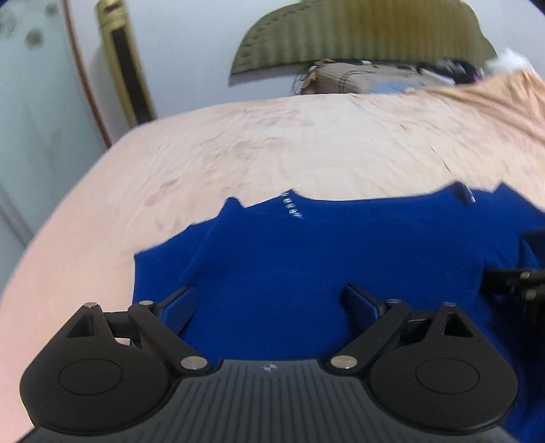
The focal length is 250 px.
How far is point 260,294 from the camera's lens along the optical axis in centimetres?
13.8

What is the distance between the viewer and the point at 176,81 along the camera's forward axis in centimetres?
103.3

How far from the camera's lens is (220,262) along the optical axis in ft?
0.53

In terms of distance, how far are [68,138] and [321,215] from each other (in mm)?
1153

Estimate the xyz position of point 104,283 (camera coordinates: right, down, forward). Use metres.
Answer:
(-0.143, 0.049, 0.184)

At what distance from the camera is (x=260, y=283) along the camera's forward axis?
0.14m

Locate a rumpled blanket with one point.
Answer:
[494, 99]

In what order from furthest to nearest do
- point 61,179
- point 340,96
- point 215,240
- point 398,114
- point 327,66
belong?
point 327,66
point 61,179
point 340,96
point 398,114
point 215,240

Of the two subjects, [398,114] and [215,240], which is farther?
[398,114]

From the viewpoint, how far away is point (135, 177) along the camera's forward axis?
0.30 metres

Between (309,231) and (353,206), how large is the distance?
50 mm

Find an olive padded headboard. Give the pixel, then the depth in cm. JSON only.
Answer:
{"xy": [361, 37], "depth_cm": 98.0}

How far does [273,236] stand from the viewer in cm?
17.9

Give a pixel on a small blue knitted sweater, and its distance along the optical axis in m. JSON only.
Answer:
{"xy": [341, 259], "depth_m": 0.157}

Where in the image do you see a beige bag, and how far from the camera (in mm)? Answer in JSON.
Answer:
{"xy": [371, 77], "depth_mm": 733}

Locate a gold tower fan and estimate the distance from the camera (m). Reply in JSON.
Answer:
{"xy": [122, 64], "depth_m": 0.721}

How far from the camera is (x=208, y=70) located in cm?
102.9

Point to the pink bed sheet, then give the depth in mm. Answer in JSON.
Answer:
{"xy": [238, 150], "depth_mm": 311}

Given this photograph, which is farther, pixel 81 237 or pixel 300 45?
pixel 300 45

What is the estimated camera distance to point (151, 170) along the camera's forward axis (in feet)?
1.02

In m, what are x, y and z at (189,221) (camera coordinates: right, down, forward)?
(-0.071, -0.004, 0.222)

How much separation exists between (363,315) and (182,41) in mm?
1286

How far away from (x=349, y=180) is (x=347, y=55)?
1.22 metres
